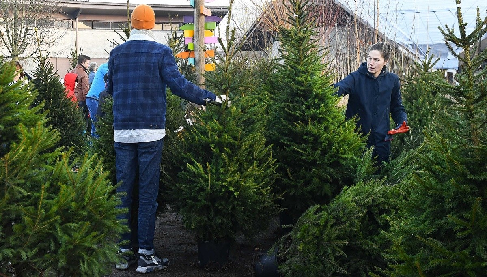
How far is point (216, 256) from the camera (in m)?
4.51
